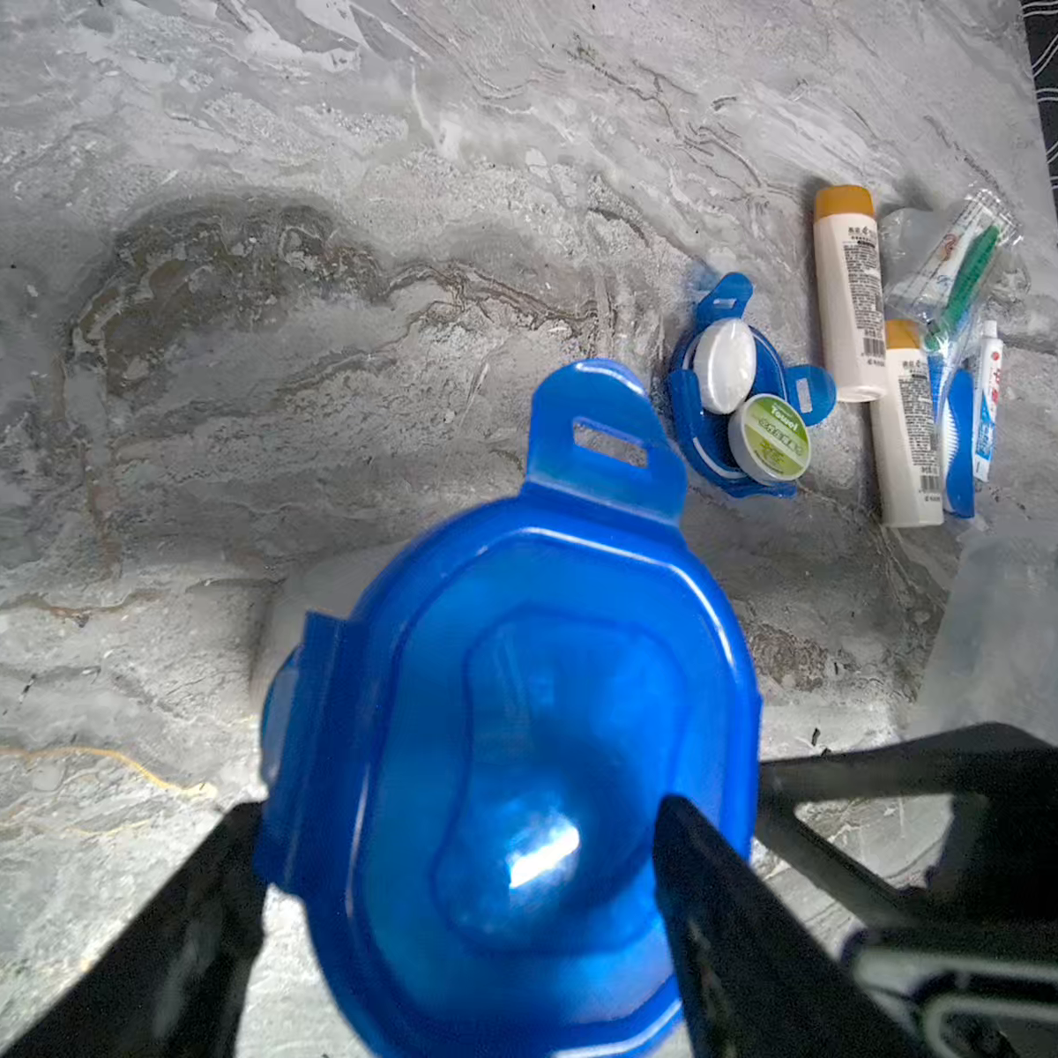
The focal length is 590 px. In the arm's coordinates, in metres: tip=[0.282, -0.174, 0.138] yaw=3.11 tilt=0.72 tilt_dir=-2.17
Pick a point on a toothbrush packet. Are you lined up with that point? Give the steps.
Toothbrush packet: at (956, 265)
Where the gripper would land if lowered vertically: (462, 835)
Offset right in the image ≈ 0.377 m
Offset up in the image ≈ 0.214 m
Image right, in the arm's axes = (cos(yaw), sin(yaw)) = (cos(3.11), sin(3.11)) = (-1.000, 0.032)
Image up, in the arm's axes = (-sin(yaw), cos(yaw)) = (-0.032, -1.000)
Move = offset right * image right + offset up * image up = 0.377 * (-1.000, 0.032) + 0.214 * (-0.032, -1.000) = (-0.384, -0.202) m
Goal = tip + move = (0.282, -0.174) + (-0.384, -0.202) = (-0.102, -0.376) m
Distance to move = sqrt((-0.384)^2 + (-0.202)^2) = 0.434 m
Lined up (within 0.02 m)? 0.434 >= 0.02, so no
